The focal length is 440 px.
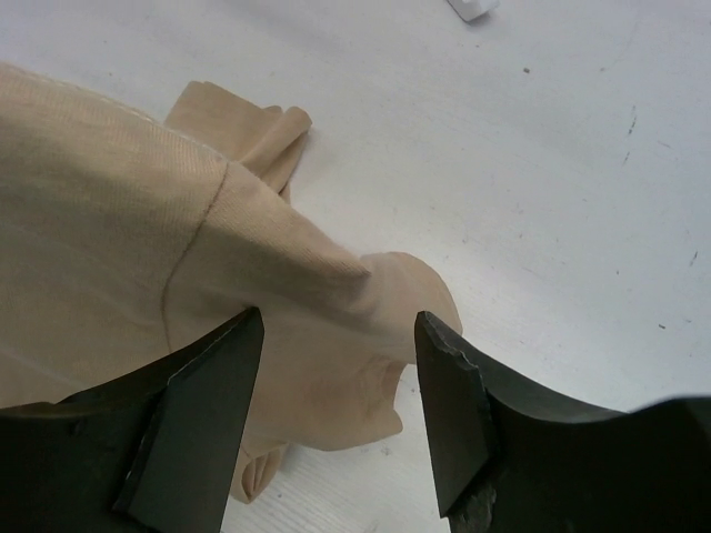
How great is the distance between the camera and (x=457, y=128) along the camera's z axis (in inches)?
16.04

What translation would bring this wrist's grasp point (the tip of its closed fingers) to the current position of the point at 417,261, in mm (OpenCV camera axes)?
(57, -26, 209)

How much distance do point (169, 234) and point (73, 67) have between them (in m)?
0.467

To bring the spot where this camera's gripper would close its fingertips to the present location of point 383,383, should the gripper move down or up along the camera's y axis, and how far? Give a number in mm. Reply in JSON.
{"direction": "down", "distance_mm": 56}

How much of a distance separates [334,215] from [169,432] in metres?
0.316

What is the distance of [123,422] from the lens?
0.204ft

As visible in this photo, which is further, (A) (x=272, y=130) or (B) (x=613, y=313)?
(A) (x=272, y=130)

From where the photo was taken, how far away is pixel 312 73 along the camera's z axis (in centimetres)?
43.7

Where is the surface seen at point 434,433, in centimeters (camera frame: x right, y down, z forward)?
(2.1, 4.3, 11.6)

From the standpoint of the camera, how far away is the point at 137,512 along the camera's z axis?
0.231 ft

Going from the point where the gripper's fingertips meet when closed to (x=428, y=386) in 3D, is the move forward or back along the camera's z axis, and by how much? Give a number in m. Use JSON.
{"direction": "back", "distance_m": 0.025}

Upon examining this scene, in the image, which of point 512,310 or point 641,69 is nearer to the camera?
point 512,310

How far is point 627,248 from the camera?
0.360 meters

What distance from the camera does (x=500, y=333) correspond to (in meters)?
0.341

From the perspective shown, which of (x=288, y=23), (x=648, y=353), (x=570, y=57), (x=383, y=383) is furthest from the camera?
(x=288, y=23)

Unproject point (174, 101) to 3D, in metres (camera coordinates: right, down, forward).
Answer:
(-0.182, -0.172, 0.433)

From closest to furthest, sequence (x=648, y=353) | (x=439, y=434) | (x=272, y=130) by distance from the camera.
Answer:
(x=439, y=434)
(x=648, y=353)
(x=272, y=130)

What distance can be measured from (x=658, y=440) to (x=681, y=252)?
0.403m

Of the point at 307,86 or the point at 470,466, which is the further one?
the point at 307,86

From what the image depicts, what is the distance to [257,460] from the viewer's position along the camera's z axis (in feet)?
0.898

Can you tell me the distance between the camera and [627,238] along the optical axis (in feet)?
1.191

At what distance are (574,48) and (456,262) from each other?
0.267m

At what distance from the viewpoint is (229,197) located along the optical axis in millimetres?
117

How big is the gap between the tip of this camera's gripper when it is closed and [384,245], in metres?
0.227

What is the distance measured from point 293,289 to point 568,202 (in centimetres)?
32.2

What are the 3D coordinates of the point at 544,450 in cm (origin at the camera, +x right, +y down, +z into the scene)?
(2.3, 2.2, 5.3)

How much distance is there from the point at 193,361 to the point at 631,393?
338 mm
